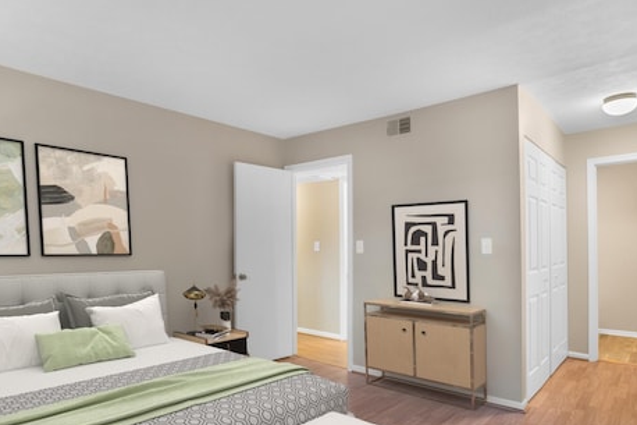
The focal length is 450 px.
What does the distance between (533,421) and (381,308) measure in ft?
5.02

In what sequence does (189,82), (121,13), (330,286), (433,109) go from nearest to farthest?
1. (121,13)
2. (189,82)
3. (433,109)
4. (330,286)

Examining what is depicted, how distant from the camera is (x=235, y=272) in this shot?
14.7 feet

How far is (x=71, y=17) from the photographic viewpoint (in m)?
2.43

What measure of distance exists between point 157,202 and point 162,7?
1.94 metres

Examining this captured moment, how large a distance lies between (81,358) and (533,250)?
3.57 metres

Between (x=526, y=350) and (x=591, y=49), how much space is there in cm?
223

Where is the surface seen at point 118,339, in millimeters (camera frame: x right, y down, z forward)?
(-1322, 838, 2792)

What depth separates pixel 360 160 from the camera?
4.64 metres

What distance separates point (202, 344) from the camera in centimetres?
334

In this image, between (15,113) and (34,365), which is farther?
(15,113)

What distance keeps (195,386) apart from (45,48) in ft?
7.62

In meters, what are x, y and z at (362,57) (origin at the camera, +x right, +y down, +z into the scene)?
(0.28, -1.04, 3.13)

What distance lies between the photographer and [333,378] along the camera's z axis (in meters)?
4.27

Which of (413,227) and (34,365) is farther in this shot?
(413,227)

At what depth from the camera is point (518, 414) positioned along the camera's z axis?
352 cm

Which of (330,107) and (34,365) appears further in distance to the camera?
(330,107)

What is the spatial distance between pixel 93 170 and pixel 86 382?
1843mm

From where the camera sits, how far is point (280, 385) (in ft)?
7.67

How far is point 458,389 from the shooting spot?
156 inches

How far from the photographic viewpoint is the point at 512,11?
8.53 feet

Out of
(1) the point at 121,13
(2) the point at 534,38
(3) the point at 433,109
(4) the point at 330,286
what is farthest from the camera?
(4) the point at 330,286

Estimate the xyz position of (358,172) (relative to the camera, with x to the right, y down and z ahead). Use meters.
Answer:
(0.39, -0.40, 4.64)
